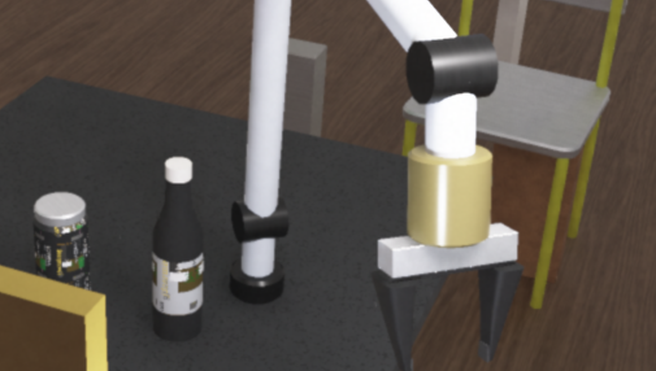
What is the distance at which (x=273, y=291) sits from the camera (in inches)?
61.55

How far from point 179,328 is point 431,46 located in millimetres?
618

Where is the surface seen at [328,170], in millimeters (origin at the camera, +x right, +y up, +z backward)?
(0, 23, -1882)

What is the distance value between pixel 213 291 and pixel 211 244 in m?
0.111

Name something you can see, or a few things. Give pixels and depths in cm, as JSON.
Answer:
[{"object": "bottle", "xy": [177, 258], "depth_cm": 142.9}, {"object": "jar", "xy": [61, 239], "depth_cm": 145.4}]

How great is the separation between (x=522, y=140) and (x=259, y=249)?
4.994 feet

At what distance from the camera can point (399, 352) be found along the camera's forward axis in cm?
106.6

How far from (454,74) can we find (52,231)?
638mm

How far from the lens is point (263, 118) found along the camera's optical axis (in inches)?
56.84

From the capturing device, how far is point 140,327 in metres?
1.510

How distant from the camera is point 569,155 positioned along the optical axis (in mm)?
2926

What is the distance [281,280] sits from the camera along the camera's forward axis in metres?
1.569

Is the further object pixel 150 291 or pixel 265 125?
pixel 150 291

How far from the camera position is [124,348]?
147.2 cm

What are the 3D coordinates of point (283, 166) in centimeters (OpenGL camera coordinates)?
(-6.7, 2.9, -188.4)

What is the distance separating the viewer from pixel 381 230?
1744 millimetres
